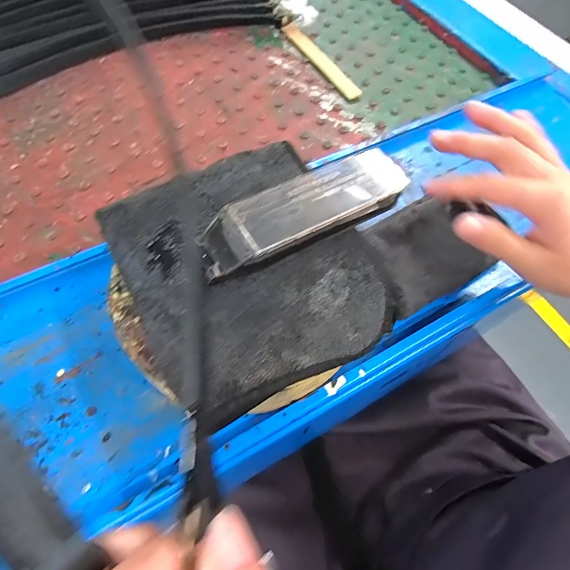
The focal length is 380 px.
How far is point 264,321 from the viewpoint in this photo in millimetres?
219

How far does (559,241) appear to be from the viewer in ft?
0.73

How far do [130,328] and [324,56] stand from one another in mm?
445

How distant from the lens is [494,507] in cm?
26.7

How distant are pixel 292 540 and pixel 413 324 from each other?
0.29m

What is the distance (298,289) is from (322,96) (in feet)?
1.08

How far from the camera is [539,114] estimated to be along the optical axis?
43.6 cm

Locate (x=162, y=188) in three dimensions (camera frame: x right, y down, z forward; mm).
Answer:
(-87, -69, 273)

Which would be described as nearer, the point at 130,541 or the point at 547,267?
the point at 130,541

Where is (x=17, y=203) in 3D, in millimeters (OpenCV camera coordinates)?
(-263, -80, 381)

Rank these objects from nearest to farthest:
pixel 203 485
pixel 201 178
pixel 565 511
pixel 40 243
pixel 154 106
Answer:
pixel 203 485 → pixel 565 511 → pixel 201 178 → pixel 40 243 → pixel 154 106

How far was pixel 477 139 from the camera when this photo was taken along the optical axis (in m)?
0.24

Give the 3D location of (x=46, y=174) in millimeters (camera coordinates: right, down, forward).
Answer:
(-245, -113, 397)

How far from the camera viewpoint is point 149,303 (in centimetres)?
23.4

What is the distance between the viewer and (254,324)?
0.720 feet

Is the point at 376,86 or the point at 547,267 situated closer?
the point at 547,267

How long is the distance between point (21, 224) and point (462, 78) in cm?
54.4

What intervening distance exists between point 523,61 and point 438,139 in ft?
1.22

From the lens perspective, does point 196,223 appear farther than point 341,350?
Yes

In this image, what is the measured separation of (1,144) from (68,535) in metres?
0.46

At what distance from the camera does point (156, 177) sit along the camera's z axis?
0.39 meters

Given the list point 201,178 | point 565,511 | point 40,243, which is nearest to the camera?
point 565,511

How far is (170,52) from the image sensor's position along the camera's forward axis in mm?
507
